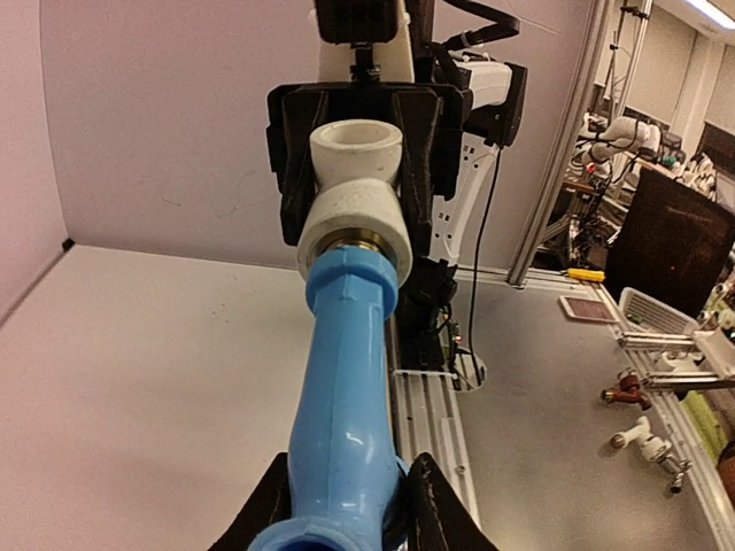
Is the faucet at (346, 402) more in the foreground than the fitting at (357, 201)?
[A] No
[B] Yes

B

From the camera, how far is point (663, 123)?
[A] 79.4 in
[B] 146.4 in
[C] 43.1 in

B

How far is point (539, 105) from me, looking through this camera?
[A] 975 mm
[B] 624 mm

B

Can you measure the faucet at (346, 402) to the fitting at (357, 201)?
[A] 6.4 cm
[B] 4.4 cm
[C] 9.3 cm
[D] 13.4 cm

A

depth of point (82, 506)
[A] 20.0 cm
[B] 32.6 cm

B

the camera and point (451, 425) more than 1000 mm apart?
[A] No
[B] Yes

A

